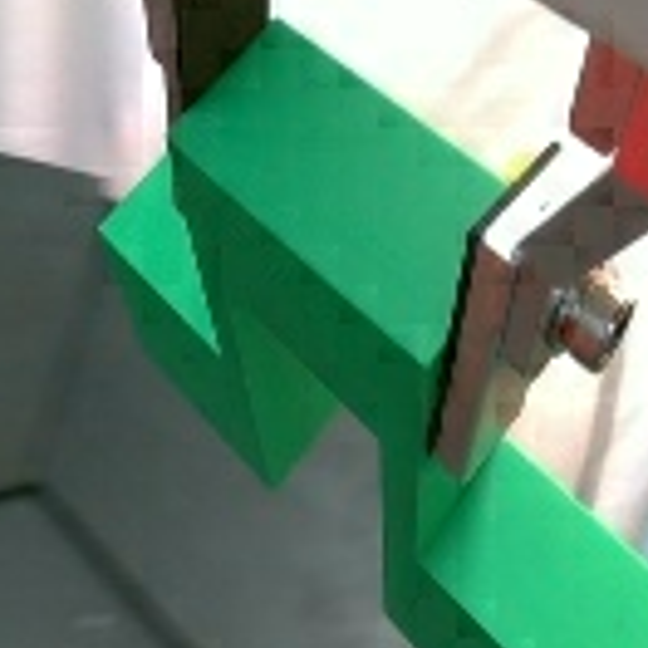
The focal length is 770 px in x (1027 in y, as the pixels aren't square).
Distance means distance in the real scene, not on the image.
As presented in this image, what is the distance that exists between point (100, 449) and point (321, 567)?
7.53 inches

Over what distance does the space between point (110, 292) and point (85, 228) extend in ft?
0.195

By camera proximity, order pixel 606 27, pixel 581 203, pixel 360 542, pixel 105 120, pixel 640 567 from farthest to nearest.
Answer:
pixel 105 120
pixel 360 542
pixel 640 567
pixel 581 203
pixel 606 27

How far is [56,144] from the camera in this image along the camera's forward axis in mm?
779

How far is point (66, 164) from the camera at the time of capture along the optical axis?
779 mm

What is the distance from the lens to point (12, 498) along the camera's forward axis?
0.577 meters

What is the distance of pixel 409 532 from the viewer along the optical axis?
0.157 metres

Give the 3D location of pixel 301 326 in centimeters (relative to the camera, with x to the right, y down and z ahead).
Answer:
(-0.4, 0.1, 14.5)

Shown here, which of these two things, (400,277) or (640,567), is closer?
(400,277)

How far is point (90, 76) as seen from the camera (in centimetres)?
76.3

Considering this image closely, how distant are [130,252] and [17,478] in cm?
43.2

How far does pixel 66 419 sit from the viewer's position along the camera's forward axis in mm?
607

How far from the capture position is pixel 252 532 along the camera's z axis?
550mm

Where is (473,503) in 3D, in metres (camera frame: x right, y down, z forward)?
(0.033, 0.030, 0.170)

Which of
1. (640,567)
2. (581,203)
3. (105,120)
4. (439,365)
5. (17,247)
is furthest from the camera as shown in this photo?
(105,120)

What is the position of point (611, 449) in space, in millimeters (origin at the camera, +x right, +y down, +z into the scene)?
(212, 70, 575)

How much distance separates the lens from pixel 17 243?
2.016ft

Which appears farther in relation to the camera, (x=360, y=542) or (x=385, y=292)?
(x=360, y=542)

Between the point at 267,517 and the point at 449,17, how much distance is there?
1.137 ft

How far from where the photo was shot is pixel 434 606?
0.559 ft

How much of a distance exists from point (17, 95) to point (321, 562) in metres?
0.485

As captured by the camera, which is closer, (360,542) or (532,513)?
(532,513)
